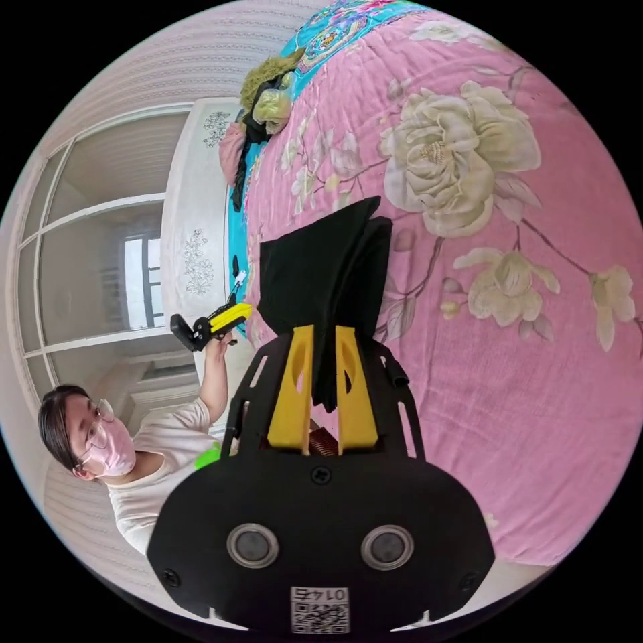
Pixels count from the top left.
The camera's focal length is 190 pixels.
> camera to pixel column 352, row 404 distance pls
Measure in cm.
7.2 cm.
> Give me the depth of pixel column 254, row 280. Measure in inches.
25.3 in.
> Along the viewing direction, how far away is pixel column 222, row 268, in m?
1.115 m.
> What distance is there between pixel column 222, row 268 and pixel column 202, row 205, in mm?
468 mm.
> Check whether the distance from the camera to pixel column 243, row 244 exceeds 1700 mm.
No.
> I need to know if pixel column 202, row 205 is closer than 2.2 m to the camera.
Yes.
